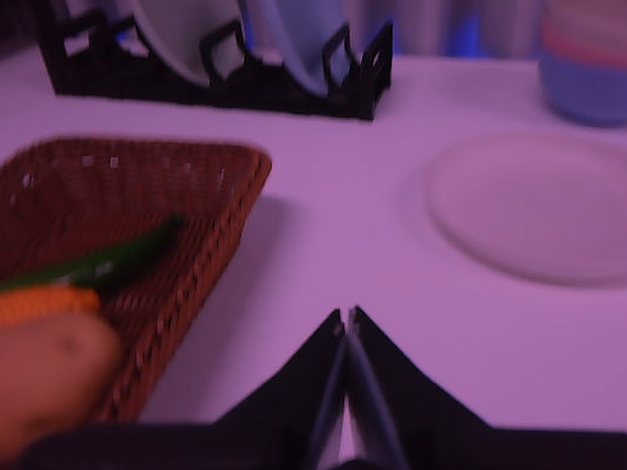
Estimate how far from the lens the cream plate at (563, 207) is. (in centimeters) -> around 41.8 cm
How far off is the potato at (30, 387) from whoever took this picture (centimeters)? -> around 23.0 cm
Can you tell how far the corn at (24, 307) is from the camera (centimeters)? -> around 28.6 cm
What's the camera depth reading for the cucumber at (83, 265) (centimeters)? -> around 33.2 cm
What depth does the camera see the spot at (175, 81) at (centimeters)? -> around 63.0 cm
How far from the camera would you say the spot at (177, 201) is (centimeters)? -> around 41.9 cm
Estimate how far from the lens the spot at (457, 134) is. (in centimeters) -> around 54.3 cm
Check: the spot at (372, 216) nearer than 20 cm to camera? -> no
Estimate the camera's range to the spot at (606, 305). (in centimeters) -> around 33.5 cm
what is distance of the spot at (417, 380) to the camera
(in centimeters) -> around 9.3 cm
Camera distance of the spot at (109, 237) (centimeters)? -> around 40.5 cm
